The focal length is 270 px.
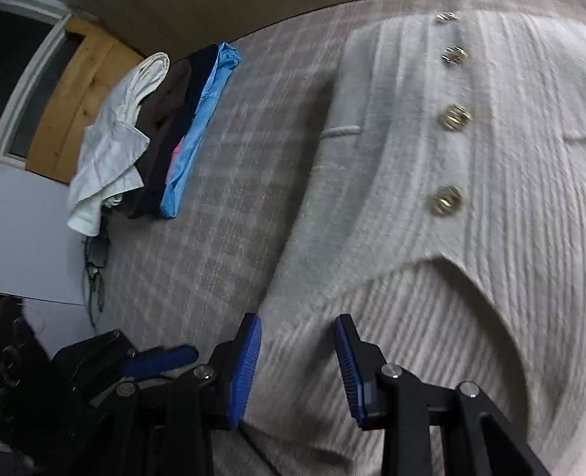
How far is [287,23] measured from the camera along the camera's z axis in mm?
275

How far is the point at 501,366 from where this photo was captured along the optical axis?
8.1 centimetres

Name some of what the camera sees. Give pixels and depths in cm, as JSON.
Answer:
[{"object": "cardigan", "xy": [491, 221], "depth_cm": 9.3}]

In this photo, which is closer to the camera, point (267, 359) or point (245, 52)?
point (267, 359)

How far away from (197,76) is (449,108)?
303 mm

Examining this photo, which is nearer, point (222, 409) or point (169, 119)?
point (222, 409)

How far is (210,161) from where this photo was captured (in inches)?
11.48

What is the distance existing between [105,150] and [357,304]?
0.355 metres

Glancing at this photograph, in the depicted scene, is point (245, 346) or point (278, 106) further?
point (278, 106)

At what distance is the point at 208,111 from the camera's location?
0.999ft

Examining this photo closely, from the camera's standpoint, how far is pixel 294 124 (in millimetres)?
222

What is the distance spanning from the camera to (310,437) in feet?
0.394

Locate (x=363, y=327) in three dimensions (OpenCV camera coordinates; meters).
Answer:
(0.034, 0.042, 0.120)

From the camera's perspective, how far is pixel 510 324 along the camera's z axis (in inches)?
3.06

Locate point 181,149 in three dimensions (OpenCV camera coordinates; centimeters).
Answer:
(-13.5, -10.9, 29.4)

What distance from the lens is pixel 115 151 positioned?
0.275 meters

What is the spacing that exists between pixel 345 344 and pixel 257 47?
0.371 meters
